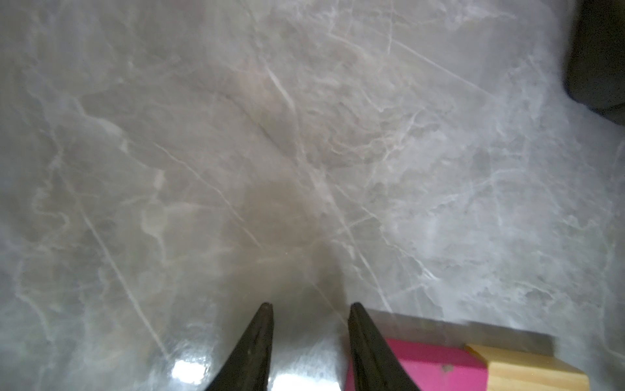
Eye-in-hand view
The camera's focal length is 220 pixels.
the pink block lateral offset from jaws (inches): 2.2 to the right
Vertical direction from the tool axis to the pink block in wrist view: down
